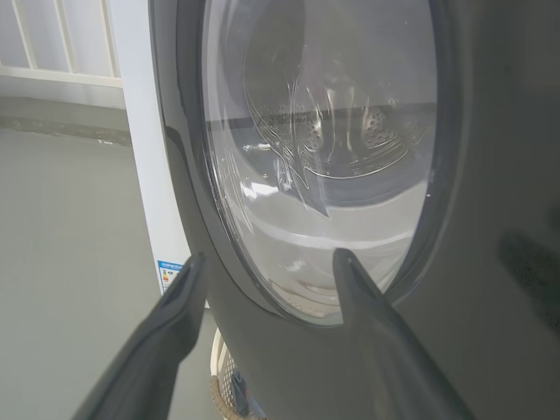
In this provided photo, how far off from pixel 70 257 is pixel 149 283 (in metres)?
0.222

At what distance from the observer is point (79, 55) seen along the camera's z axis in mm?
1200

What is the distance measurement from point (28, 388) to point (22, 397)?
0.014m

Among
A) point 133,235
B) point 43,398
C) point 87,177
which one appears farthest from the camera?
point 87,177

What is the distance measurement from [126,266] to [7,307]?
0.752 ft

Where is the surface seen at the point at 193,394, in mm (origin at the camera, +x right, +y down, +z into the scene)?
(-142, 302, 511)

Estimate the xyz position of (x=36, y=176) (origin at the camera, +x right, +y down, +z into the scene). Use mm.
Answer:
(-823, -113, 1031)

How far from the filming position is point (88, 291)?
0.658 metres

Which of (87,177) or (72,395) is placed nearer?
(72,395)

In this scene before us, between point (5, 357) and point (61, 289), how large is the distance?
0.158 meters

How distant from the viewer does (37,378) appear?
502mm

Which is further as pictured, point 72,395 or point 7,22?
point 7,22

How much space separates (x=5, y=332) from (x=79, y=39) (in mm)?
1103

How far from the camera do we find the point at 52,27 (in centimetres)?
114.2

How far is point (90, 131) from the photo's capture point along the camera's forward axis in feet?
4.344

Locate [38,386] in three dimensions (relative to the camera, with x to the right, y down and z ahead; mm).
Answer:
(-390, 285, 491)

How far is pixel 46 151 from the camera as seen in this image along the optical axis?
1194 mm

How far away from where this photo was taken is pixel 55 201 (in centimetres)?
91.6

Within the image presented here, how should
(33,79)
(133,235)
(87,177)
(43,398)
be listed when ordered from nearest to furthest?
1. (43,398)
2. (133,235)
3. (87,177)
4. (33,79)

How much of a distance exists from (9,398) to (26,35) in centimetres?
134.3

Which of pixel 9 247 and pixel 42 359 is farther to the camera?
pixel 9 247

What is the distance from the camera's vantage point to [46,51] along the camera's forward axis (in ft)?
3.939

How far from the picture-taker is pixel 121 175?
1.080m
